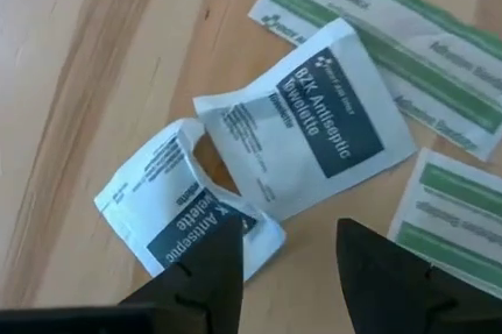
To spot the packet seen at (x=161, y=204) near the beginning of an edge-to-edge sweep of the photo, should the sweep begin at the right or left edge? Answer: left
Pushing the green-striped strip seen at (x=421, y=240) rightward: does that bring it nearer the image centre? Answer: no
Slicing the image top to bottom at a point between the packet seen at (x=161, y=204) and the green-striped strip, would the green-striped strip be in the left or right half? Answer: right
